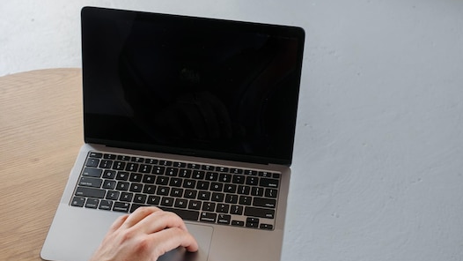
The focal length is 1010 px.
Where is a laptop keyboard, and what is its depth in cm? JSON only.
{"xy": [180, 189], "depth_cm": 140.8}
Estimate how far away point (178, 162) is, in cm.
144.1
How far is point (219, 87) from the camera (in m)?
1.415
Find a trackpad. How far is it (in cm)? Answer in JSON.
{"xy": [186, 257], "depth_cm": 132.5}
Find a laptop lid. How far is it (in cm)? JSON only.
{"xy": [191, 85], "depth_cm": 142.2}
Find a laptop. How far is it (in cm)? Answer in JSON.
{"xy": [186, 139], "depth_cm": 144.3}
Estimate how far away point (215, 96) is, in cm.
142.0
